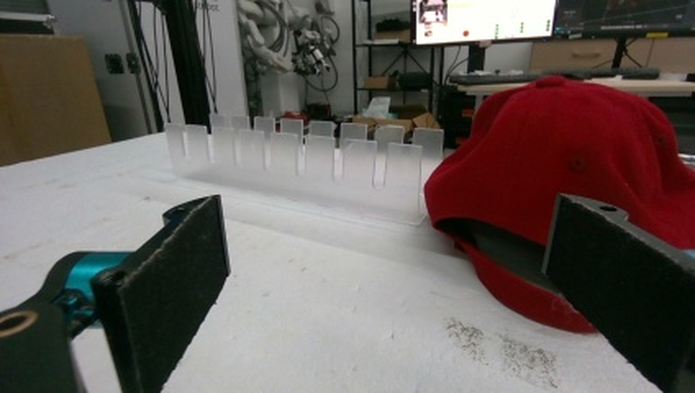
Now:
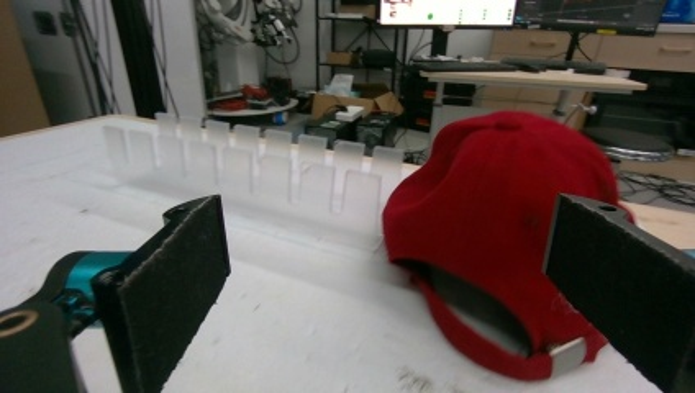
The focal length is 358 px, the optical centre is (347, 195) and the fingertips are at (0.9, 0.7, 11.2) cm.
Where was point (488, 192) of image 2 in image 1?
[532, 139]
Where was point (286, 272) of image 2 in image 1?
[330, 243]
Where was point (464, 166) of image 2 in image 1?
[506, 120]
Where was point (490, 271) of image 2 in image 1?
[538, 218]
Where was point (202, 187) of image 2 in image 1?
[251, 175]
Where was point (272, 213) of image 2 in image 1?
[317, 196]
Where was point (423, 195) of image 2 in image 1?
[465, 155]
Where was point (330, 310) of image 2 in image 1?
[374, 272]
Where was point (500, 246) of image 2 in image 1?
[547, 192]
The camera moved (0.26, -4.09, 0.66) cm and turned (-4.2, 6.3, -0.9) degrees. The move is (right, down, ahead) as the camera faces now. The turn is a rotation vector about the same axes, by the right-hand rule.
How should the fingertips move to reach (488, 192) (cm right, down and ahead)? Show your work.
In image 1: (532, 139)
Lens distortion: small
Without the rotation = (532, 139) rotated by (4.2, -6.3, 0.9) degrees = (488, 118)
Parallax in y = 118 − 192 = -74 px
Pixels from centre = 118 − 195 = -77 px
Depth = (focal length × move down − pixels from centre × move ahead) ÷ parallax = (358 × (-4.09) − (-77) × 0.66) ÷ (-74) = (-1464.22 − (-50.82)) ÷ (-74) = -1413.4 ÷ (-74) = 19.1 cm
Right of the camera = (x − centre x) × depth ÷ focal length = (488 − 347) × 19.1 ÷ 358 = 7.5 cm
Down from the camera = (y − centre y) × depth ÷ focal length = (192 − 195) × 19.1 ÷ 358 = -0.2 cm
From the fingertips = (right, down, depth) − fingertips = (7.5, -0.2, 19.1) − (0.9, 0.7, 11.2) = (6.6, -0.9, 7.9) cm
Between the fingers? no
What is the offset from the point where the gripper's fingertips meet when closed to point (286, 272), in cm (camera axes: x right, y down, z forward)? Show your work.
In image 1: (330, 243)
Lens distortion: small
Without the rotation = (330, 243) rotated by (4.2, -6.3, 0.9) degrees = (290, 216)
Parallax in y = 216 − 272 = -56 px
Pixels from centre = 216 − 195 = 21 px
Depth = (focal length × move down − pixels from centre × move ahead) ÷ parallax = (358 × (-4.09) − 21 × 0.66) ÷ (-56) = (-1464.22 − 13.86) ÷ (-56) = -1478.08 ÷ (-56) = 26.4 cm
Right of the camera = (x − centre x) × depth ÷ focal length = (286 − 347) × 26.4 ÷ 358 = -4.5 cm
Down from the camera = (y − centre y) × depth ÷ focal length = (272 − 195) × 26.4 ÷ 358 = 5.7 cm
From the fingertips = (right, down, depth) − fingertips = (-4.5, 5.7, 26.4) − (0.9, 0.7, 11.2) = (-5.4, 5.0, 15.2) cm
Between the fingers? no
